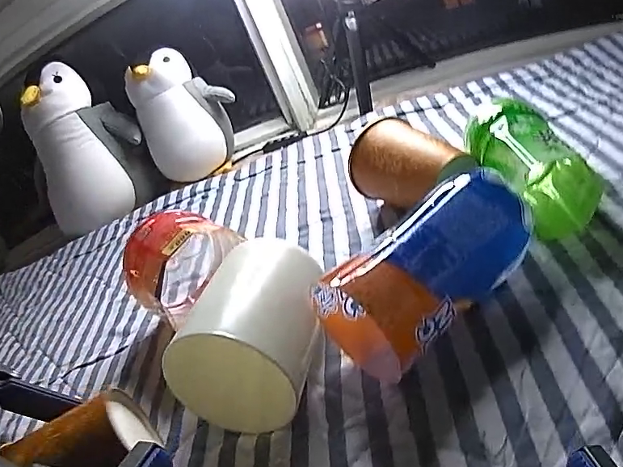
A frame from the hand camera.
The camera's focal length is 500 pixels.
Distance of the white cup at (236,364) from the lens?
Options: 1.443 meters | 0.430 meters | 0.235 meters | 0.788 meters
0.235 meters
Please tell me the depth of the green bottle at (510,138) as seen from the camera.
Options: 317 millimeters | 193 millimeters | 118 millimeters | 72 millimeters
317 millimeters
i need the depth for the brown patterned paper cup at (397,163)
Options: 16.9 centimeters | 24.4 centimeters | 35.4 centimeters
35.4 centimeters
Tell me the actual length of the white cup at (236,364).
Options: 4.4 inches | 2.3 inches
4.4 inches
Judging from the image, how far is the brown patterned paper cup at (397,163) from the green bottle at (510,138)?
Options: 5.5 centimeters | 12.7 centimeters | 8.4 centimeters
8.4 centimeters
